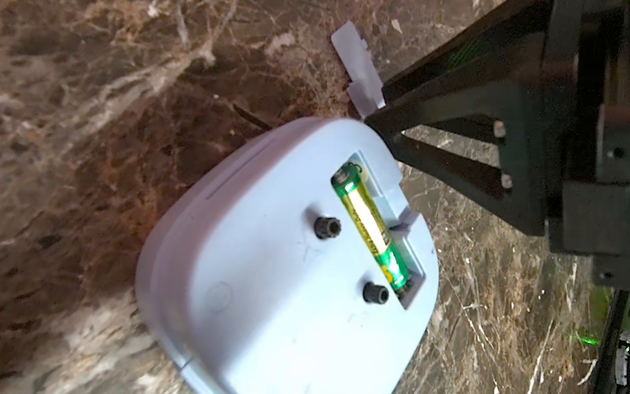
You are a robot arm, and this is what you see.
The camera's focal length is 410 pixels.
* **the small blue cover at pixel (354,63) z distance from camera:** 190mm
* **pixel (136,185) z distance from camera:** 135mm
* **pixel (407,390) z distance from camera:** 206mm
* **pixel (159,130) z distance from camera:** 140mm
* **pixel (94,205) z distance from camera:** 129mm
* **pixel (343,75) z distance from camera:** 188mm
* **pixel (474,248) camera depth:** 251mm
